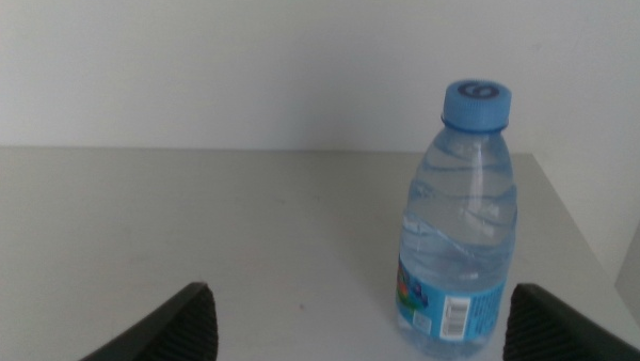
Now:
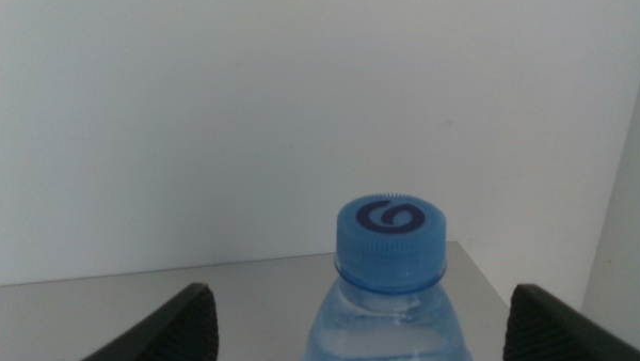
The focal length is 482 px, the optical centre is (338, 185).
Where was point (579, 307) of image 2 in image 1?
[639, 231]
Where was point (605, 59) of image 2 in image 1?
out of view
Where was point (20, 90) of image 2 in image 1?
[223, 16]
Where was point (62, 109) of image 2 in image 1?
[248, 32]
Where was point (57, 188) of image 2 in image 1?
[238, 90]
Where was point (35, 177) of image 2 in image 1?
[225, 81]
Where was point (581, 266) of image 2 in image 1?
out of view
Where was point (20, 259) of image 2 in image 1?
[208, 139]
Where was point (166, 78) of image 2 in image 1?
[322, 12]
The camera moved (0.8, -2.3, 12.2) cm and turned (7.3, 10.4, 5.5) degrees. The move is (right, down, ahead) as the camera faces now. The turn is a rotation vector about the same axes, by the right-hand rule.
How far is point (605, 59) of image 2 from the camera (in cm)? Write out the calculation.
In image 1: out of view, so can't triangulate
Depth: about 37.9 cm
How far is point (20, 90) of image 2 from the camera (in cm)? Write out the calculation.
In image 1: (223, 16)
Lens distortion: small
With the camera's turn undone = (223, 16) rotated by (-7.3, -10.4, -5.5) degrees = (118, 90)
Disparity in x = 118 - 20 = 98 px
Pixels from centre = 118 - 338 = -220 px
Depth = (focal length * move right - pixels from centre * move ahead) / disparity = (482 * 0.8 - (-220) * 12.2) / 98 = (385.6 - (-2684)) / 98 = 3069.6 / 98 = 31.3 cm
